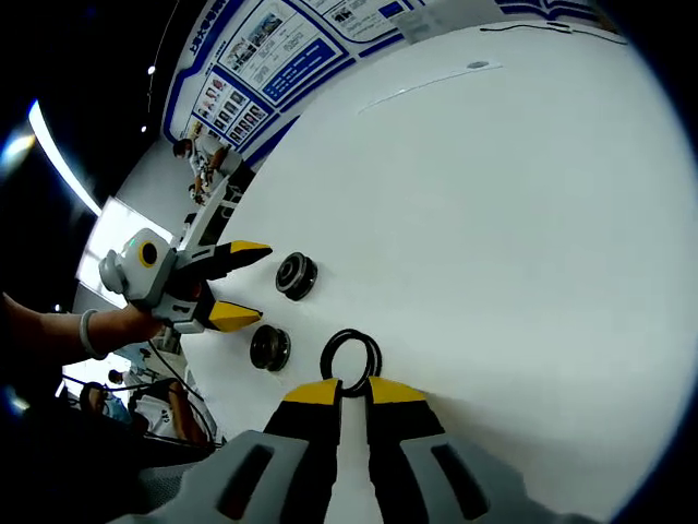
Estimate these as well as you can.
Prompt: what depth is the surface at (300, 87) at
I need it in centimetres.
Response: About 180.0 cm.

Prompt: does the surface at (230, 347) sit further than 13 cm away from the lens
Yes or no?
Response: Yes.

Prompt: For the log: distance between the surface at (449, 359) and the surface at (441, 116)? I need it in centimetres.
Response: About 25.2 cm.

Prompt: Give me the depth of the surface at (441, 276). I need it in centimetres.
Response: About 13.5 cm.

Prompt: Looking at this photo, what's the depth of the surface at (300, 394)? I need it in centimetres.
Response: About 8.1 cm.

